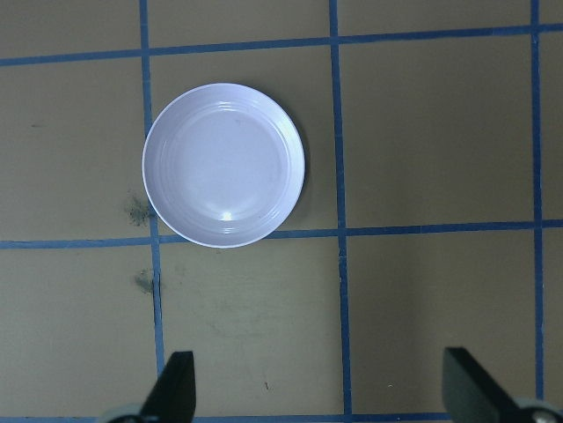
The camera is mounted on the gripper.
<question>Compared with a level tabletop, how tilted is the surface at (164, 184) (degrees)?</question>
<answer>32 deg</answer>
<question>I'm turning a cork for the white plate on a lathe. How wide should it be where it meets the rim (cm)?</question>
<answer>18.8 centimetres</answer>
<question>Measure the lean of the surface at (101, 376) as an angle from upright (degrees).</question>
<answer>90 deg</answer>
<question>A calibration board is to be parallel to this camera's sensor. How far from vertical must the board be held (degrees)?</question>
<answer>86 deg</answer>
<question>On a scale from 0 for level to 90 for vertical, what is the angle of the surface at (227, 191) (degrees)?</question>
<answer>1 deg</answer>
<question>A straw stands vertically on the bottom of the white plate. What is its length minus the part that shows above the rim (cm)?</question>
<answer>2.2 centimetres</answer>
